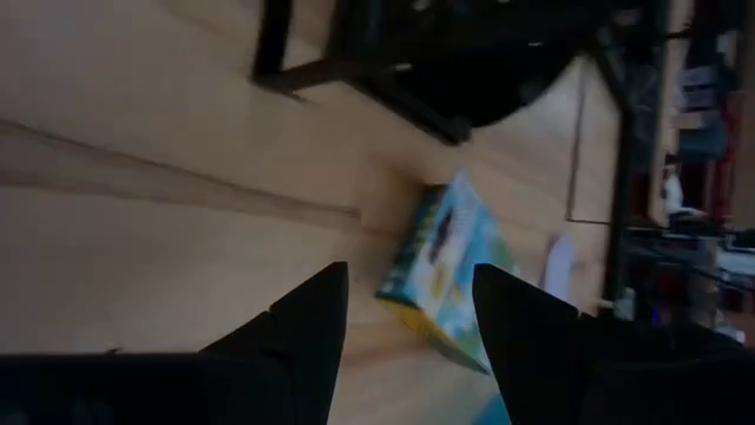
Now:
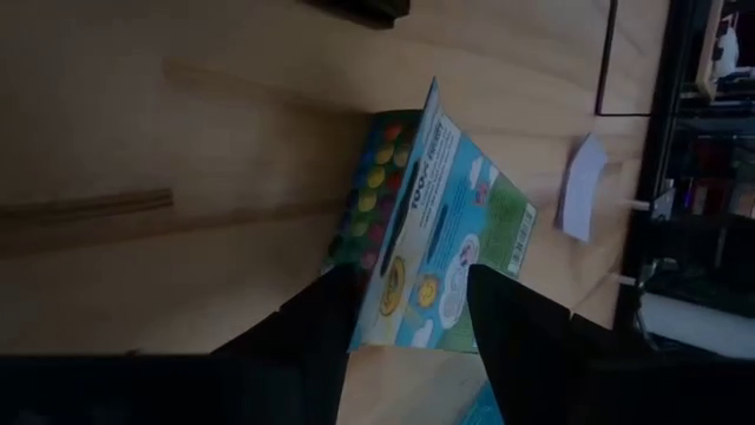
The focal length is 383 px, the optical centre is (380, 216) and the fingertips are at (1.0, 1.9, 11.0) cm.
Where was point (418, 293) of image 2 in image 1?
[451, 293]
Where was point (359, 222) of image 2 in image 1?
[417, 243]
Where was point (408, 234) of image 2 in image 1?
[447, 252]
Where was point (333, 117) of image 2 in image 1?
[409, 184]
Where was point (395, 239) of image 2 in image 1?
[438, 252]
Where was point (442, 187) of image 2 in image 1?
[469, 229]
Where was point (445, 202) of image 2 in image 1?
[471, 239]
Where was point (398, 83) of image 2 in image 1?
[448, 172]
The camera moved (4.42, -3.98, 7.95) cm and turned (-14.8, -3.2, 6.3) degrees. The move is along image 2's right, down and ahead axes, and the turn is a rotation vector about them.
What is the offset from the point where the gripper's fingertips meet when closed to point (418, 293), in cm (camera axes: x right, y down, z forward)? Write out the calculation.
In image 1: (451, 293)
Lens distortion: small
Corrected for the turn = (451, 293) rotated by (14.8, 3.2, -6.3) degrees = (475, 184)
Parallax in y = 184 - 293 = -109 px
Pixels from centre = 184 - 216 = -32 px
Depth = (focal length * move down - pixels from centre * move ahead) / parallax = (383 * (-3.98) - (-32) * 7.95) / (-109) = (-1524.34 - (-254.4)) / (-109) = -1269.94 / (-109) = 11.7 cm
Right of the camera = (x - centre x) * depth / focal length = (418 - 380) * 11.7 / 383 = 1.2 cm
Down from the camera = (y - centre y) * depth / focal length = (293 - 216) * 11.7 / 383 = 2.4 cm
From the fingertips = (right, down, depth) - fingertips = (1.2, 2.4, 11.7) - (1.0, 1.9, 11.0) = (0.2, 0.5, 0.7) cm
Between the fingers? maybe
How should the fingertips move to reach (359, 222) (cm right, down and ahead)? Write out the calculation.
In image 1: (417, 243)
Lens distortion: small
Corrected for the turn = (417, 243) rotated by (14.8, 3.2, -6.3) degrees = (437, 138)
Parallax in y = 138 - 222 = -84 px
Pixels from centre = 138 - 216 = -78 px
Depth = (focal length * move down - pixels from centre * move ahead) / parallax = (383 * (-3.98) - (-78) * 7.95) / (-84) = (-1524.34 - (-620.1)) / (-84) = -904.24 / (-84) = 10.8 cm
Right of the camera = (x - centre x) * depth / focal length = (359 - 380) * 10.8 / 383 = -0.6 cm
Down from the camera = (y - centre y) * depth / focal length = (222 - 216) * 10.8 / 383 = 0.2 cm
From the fingertips = (right, down, depth) - fingertips = (-0.6, 0.2, 10.8) - (1.0, 1.9, 11.0) = (-1.6, -1.7, -0.2) cm
Between the fingers? maybe
